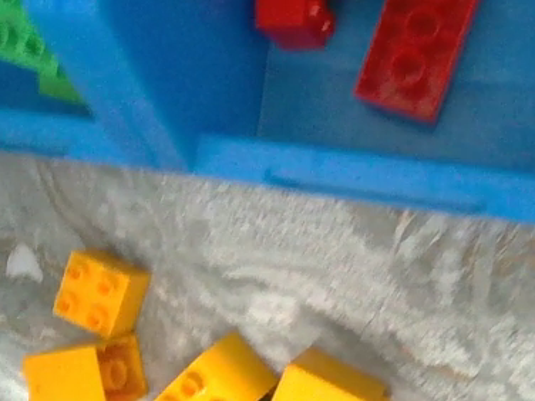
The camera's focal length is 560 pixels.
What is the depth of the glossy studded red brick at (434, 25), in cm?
21.2
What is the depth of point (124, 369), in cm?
25.9
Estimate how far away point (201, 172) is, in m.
0.195
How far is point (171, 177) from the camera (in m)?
0.258
